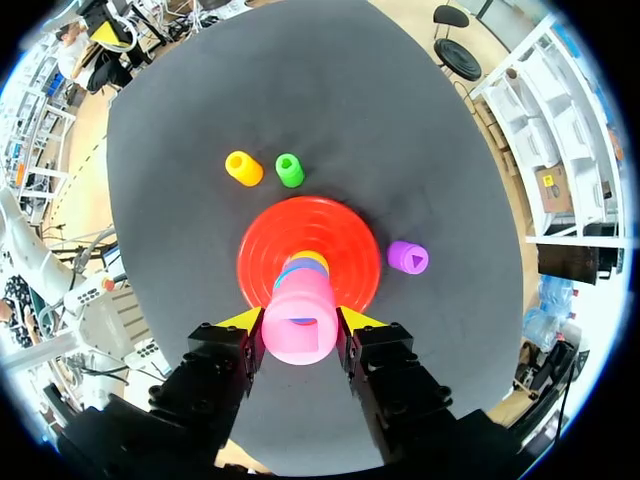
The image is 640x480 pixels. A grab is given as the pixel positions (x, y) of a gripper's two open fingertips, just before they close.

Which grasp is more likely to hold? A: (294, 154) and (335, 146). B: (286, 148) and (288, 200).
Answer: B

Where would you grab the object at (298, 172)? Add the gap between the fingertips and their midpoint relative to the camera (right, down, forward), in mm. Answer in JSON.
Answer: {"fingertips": [[272, 181], [309, 165]], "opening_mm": 46, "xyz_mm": [-19, -69, 235]}

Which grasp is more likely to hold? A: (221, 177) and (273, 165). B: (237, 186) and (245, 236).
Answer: A

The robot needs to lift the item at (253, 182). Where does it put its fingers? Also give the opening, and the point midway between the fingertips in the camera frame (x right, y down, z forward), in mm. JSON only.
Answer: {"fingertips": [[233, 187], [260, 155]], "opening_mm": 50, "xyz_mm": [-72, -74, 237]}

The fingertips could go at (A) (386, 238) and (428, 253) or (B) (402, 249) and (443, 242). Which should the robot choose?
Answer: A

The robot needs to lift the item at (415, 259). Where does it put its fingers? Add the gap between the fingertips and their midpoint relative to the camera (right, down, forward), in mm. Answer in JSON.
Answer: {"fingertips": [[397, 278], [410, 234]], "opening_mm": 54, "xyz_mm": [114, 28, 231]}

